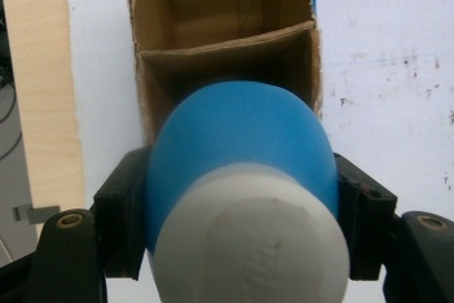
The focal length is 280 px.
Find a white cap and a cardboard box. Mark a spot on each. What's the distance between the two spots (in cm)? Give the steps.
White cap: at (251, 246), depth: about 5.5 cm
Cardboard box: at (214, 36), depth: about 30.4 cm
Offset in the image plane: about 14.0 cm
Depth offset = 30.4 - 5.5 = 24.9 cm
Total distance = sqrt(offset in the image plane^2 + depth offset^2) = sqrt(14.0^2 + 24.9^2) = 28.6 cm
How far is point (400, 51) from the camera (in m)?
0.300
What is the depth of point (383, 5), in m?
0.296
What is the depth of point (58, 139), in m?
0.353
